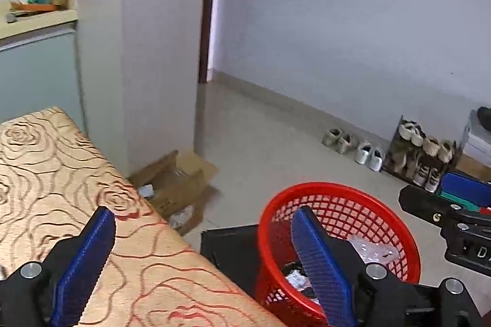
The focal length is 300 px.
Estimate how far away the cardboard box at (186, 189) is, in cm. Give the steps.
True span: about 23.9 cm
Edges: (159, 159), (203, 207)
Span in pixels = sqrt((203 - 159)^2 + (207 - 159)^2) = 65 px
Distance from the camera = focal length * true span / span in pixels = 300 * 23.9 / 65 = 110.3 cm
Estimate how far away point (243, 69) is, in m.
2.225
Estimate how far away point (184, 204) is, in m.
1.003
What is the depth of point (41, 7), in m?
0.819
